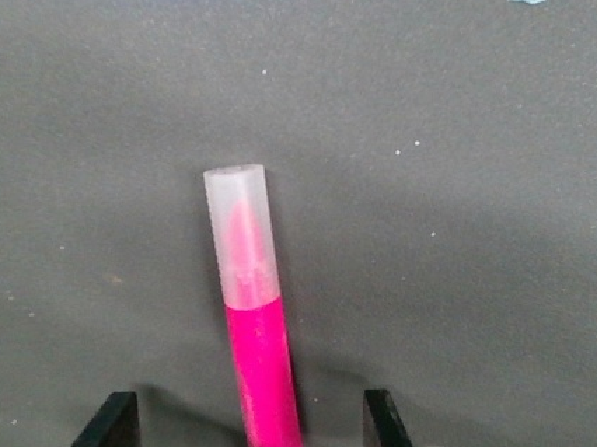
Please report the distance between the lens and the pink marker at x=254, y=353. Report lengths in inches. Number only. 5.7
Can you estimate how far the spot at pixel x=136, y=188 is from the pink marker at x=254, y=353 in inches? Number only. 2.1
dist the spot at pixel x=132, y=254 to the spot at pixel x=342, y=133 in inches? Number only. 2.6
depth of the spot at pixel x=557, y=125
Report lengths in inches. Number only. 5.4
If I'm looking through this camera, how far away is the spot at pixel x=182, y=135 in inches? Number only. 5.5
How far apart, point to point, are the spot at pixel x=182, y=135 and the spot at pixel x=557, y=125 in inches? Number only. 3.7
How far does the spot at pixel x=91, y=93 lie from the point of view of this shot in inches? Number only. 5.5
